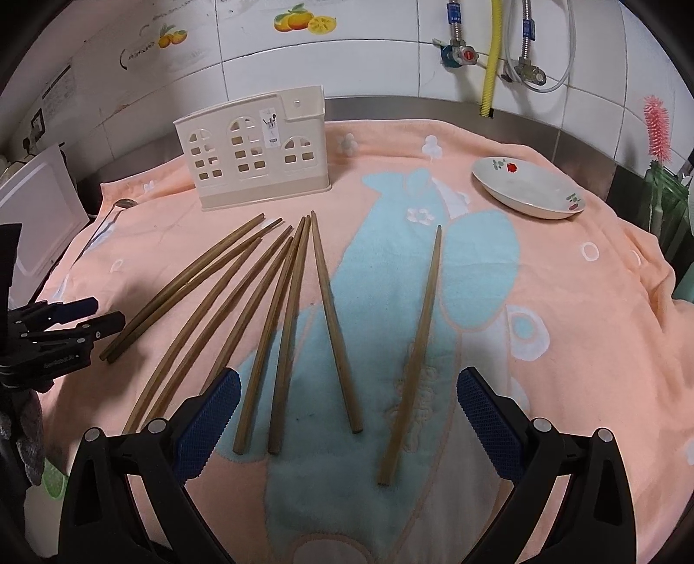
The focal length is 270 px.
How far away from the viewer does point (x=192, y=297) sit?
0.216 meters.

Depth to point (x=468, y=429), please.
About 0.131 meters from the camera.

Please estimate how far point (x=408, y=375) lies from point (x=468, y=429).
Around 0.052 meters, point to point.

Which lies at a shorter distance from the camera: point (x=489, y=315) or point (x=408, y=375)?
Point (x=408, y=375) is in front.

